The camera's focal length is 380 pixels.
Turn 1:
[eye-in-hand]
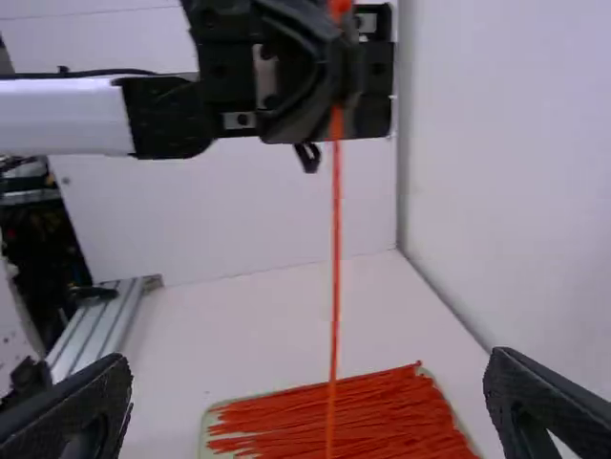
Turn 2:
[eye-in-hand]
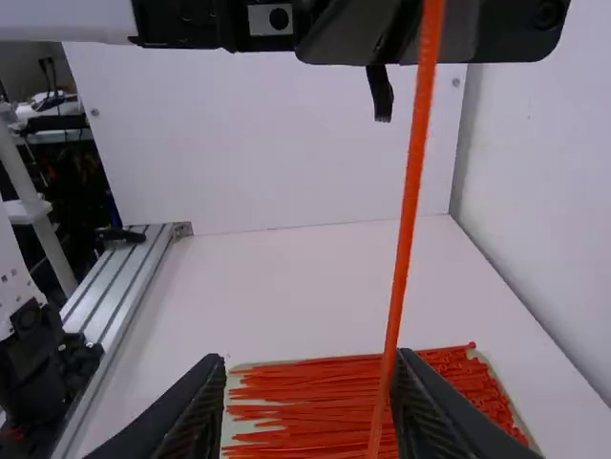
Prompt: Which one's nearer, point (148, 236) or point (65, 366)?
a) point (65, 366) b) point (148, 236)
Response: a) point (65, 366)

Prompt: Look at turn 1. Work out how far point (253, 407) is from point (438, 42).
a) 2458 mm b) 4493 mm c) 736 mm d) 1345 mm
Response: c) 736 mm

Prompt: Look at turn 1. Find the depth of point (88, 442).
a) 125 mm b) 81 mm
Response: b) 81 mm

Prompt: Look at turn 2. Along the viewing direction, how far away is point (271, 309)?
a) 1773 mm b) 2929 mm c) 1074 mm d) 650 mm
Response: d) 650 mm

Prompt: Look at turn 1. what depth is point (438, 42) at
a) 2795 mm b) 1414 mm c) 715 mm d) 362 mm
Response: c) 715 mm

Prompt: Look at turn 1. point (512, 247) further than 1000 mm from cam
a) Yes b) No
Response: b) No

